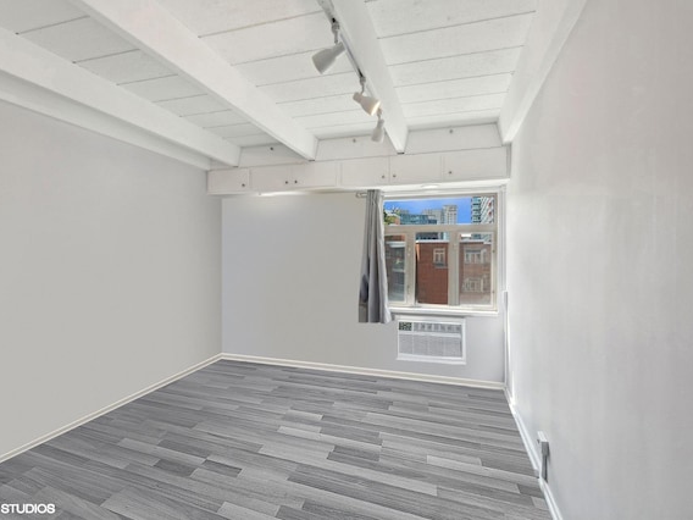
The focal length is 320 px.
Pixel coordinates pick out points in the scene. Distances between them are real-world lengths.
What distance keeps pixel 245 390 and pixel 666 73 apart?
11.3 feet

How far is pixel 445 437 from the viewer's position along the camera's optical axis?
2352mm

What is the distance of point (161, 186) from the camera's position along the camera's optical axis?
3192mm

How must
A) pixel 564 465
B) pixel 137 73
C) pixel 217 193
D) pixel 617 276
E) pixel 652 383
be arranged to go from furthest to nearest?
1. pixel 217 193
2. pixel 137 73
3. pixel 564 465
4. pixel 617 276
5. pixel 652 383

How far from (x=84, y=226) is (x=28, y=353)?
974 mm

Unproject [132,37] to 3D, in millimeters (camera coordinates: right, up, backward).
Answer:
(-991, 1030, -1470)

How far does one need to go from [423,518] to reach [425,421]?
979 millimetres

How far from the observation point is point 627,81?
0.96 metres

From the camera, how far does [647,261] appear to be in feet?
2.85

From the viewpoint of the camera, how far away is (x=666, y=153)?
2.57ft

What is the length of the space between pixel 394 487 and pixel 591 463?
1.06 meters

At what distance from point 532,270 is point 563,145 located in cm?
86

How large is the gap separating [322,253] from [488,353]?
80.6 inches

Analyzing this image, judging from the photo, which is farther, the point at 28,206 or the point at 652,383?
the point at 28,206

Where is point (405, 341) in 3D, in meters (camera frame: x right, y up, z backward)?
(0.65, -0.89, -3.51)

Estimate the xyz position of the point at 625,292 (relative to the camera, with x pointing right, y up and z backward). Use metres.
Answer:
(0.84, -0.10, -0.98)

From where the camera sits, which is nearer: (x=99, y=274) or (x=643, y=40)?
(x=643, y=40)

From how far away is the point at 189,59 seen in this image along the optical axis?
1.72 m

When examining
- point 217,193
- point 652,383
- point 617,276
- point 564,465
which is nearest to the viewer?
point 652,383

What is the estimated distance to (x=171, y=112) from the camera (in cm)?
270

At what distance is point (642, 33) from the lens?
2.92ft

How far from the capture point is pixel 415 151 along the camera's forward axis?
311 cm

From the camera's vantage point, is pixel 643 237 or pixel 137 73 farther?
pixel 137 73
